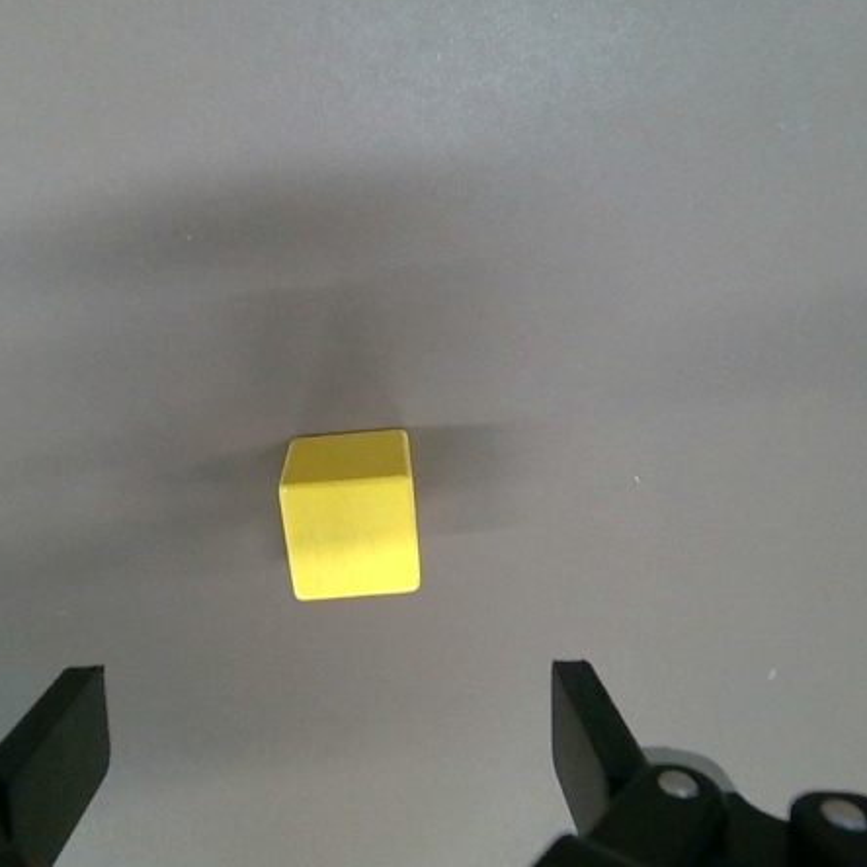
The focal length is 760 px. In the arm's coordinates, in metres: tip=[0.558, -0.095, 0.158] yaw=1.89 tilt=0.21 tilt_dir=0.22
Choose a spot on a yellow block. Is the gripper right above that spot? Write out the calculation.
Yellow block: pixel (346, 485)
Going straight down, the gripper lands at: (357, 417)
Offset right in the picture ≈ -0.002 m
Offset up in the picture ≈ -0.010 m
Picture right, in the arm's axes = (cos(yaw), sin(yaw)) = (cos(1.89), sin(1.89)) = (-0.314, 0.949)
Picture up, in the arm's axes = (-sin(yaw), cos(yaw)) = (-0.949, -0.314)
Move = offset right × picture right + offset up × picture up = -0.002 × (-0.314, 0.949) + (-0.010) × (-0.949, -0.314) = (0.010, 0.001) m
Target = tip + move = (0.558, -0.095) + (0.010, 0.001) = (0.568, -0.094) m
Length of the move = √(0.010² + 0.001²) = 0.010 m
Lined up (within 0.02 m)? 0.010 < 0.02, so yes
